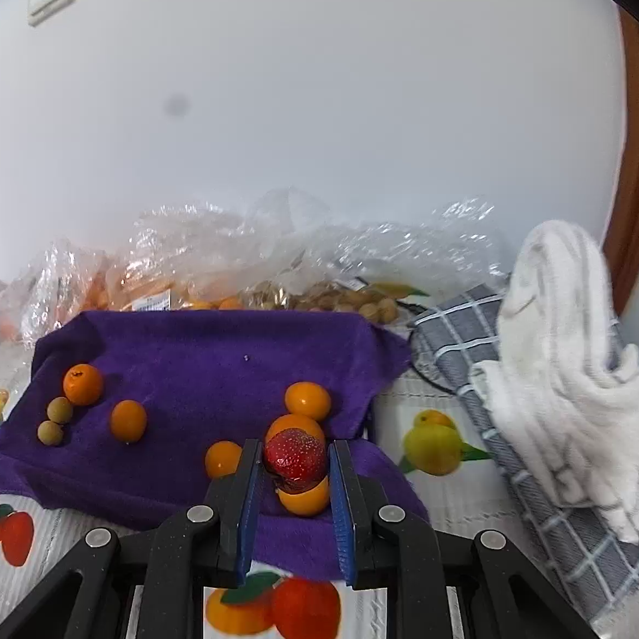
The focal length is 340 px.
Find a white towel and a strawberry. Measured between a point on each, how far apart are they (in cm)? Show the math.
White towel: pixel (581, 422), depth ~ 16.9 cm
Strawberry: pixel (293, 454), depth ~ 11.3 cm
Difference across the image ~ 20.1 cm
Depth difference = 16.9 - 11.3 = 5.6 cm
Total distance = sqrt(difference across the image**2 + depth difference**2) = sqrt(20.1**2 + 5.6**2) = 20.9 cm
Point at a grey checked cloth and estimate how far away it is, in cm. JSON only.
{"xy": [459, 336], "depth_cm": 28.1}
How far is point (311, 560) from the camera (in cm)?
17.4
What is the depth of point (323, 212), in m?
0.307
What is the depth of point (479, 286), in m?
0.314
